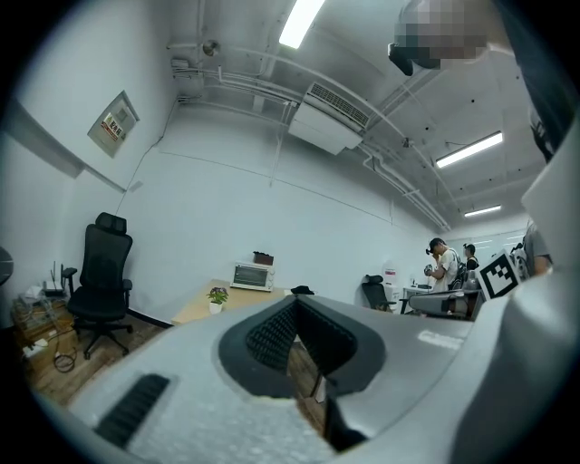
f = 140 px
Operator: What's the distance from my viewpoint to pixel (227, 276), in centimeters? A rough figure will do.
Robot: approx. 140 centimeters
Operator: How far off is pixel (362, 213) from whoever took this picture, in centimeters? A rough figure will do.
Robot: approx. 225 centimeters
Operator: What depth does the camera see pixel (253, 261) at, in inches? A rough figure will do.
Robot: approx. 58 inches
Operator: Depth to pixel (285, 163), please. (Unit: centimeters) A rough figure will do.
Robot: approx. 184 centimeters
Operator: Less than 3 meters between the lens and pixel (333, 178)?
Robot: yes
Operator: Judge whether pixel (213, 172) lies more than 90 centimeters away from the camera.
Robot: yes
